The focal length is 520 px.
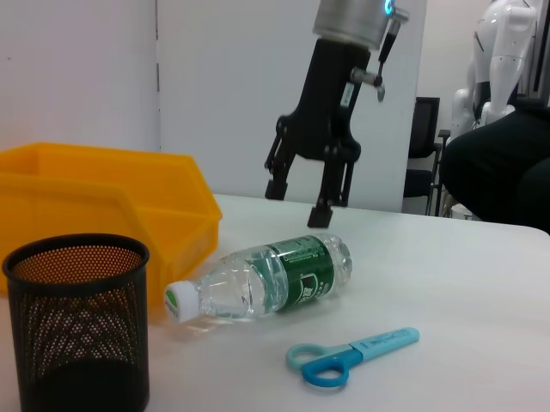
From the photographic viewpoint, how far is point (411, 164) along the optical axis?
8.757 ft

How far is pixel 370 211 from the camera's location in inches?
31.39

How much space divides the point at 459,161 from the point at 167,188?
32.09 inches

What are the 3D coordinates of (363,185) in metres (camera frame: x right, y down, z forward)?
(0.147, -0.035, 0.810)

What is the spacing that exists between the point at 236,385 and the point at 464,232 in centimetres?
46.3

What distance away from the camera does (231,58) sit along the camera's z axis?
79.8 cm

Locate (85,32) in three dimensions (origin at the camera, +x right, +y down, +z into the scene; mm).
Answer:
(-223, -215, 643)

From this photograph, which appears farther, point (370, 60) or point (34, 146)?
point (370, 60)

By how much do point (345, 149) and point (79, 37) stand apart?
1.289 ft

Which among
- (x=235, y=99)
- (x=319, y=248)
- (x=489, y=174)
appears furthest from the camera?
(x=489, y=174)

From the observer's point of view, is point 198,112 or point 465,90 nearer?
point 198,112

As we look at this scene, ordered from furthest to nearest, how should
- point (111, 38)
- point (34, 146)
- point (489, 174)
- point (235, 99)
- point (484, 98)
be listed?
point (484, 98)
point (489, 174)
point (235, 99)
point (111, 38)
point (34, 146)

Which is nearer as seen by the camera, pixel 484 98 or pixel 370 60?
pixel 370 60

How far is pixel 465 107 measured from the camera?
2135 millimetres

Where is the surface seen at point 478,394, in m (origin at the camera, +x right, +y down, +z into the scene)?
(0.149, 0.133, 0.376)

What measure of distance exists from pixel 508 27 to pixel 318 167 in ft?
3.976

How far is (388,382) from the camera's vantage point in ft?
1.260

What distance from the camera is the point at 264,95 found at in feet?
2.635

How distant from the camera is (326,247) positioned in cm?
48.4

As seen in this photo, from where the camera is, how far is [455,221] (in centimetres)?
76.8

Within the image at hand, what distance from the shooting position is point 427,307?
0.500m

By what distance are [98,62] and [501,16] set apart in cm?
146.6

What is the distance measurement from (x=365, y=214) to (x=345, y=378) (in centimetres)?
43.2
